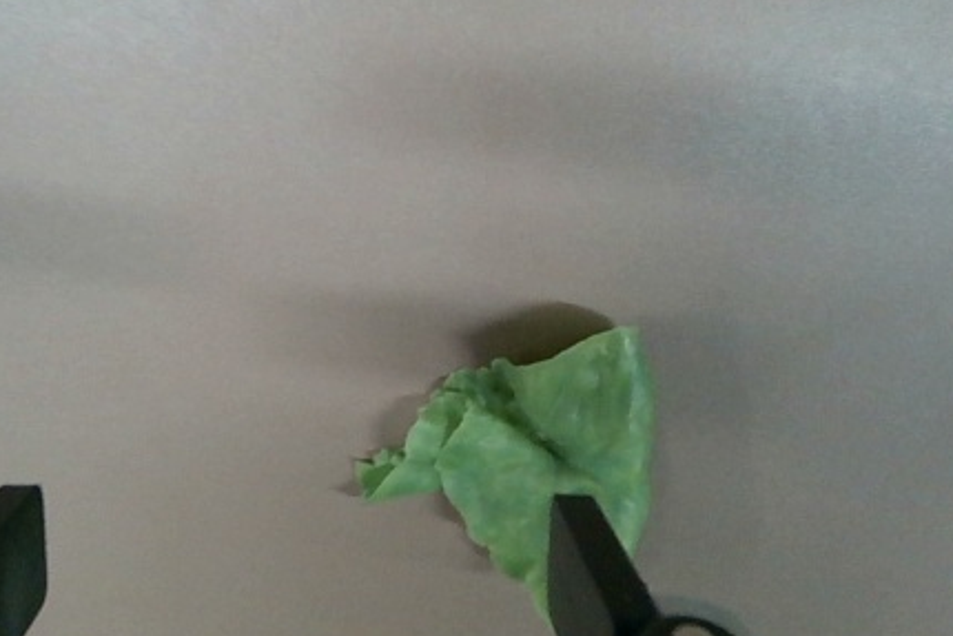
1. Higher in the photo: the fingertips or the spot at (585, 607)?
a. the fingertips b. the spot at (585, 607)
a
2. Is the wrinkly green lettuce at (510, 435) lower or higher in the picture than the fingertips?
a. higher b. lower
a
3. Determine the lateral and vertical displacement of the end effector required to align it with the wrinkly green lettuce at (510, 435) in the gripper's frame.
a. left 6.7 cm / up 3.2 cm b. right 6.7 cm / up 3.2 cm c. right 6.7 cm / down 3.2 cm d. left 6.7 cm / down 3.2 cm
c
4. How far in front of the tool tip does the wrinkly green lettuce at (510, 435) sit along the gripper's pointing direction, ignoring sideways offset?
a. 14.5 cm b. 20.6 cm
a
